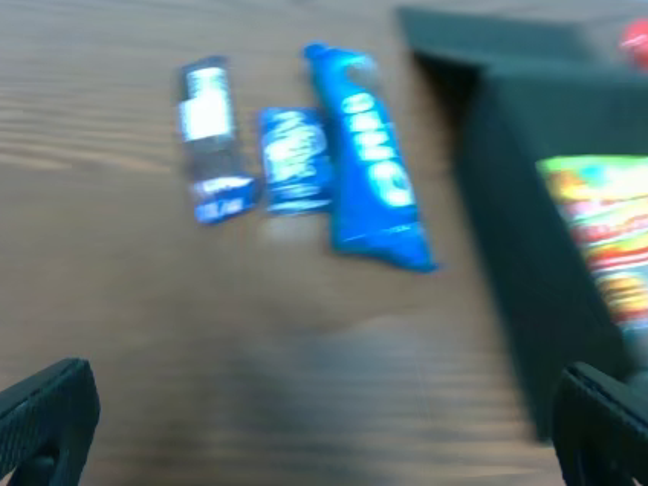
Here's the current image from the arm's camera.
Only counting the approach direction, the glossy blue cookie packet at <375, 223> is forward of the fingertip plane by 6.0 in.
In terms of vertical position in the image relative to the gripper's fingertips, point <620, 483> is further down.
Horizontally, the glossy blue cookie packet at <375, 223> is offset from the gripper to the right.
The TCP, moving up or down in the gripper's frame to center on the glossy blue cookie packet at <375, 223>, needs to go 1.8 in down.
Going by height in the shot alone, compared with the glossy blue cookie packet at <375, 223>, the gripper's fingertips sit lower.
